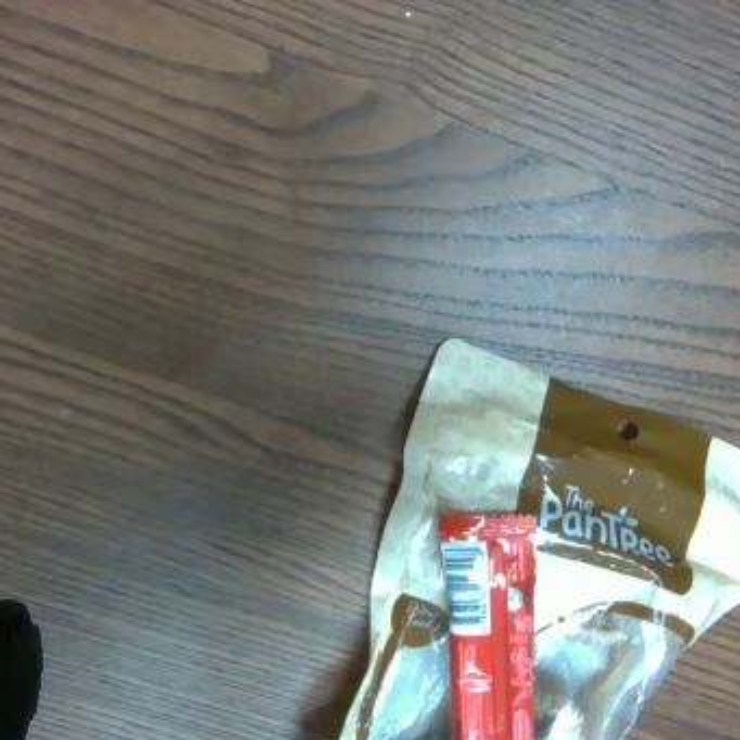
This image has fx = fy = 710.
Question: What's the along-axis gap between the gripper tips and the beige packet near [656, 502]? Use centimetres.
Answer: roughly 14.4 centimetres

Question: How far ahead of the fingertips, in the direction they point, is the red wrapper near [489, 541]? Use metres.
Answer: roughly 0.126 metres

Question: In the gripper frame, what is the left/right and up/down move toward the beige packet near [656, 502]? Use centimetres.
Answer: 9.4 centimetres right, 7.7 centimetres down

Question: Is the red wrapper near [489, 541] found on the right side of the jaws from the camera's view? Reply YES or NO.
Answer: YES

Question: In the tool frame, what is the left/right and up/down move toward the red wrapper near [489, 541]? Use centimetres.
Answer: 3.1 centimetres right, 8.2 centimetres down

